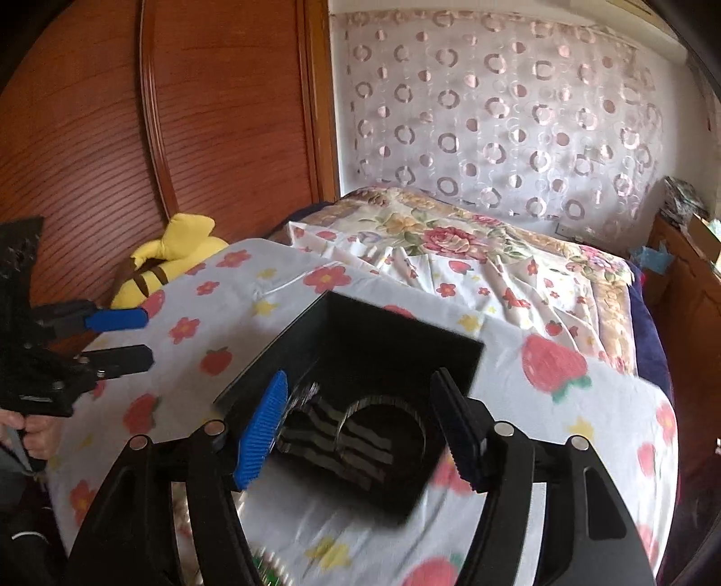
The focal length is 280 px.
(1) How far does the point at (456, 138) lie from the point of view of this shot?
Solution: 1.537 metres.
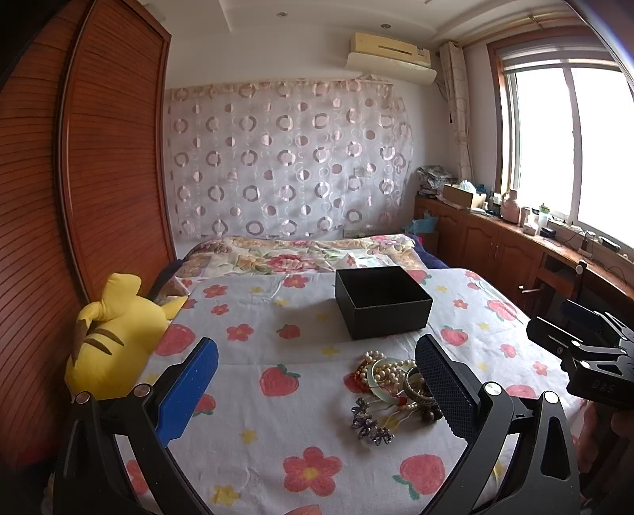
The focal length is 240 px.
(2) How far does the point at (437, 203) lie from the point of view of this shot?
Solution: 1.913 metres.
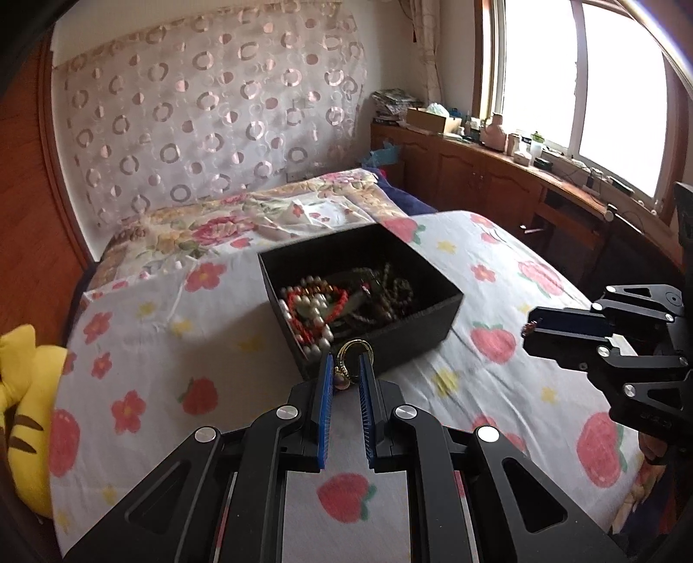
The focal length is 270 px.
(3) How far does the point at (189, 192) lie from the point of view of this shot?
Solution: 1.598 metres.
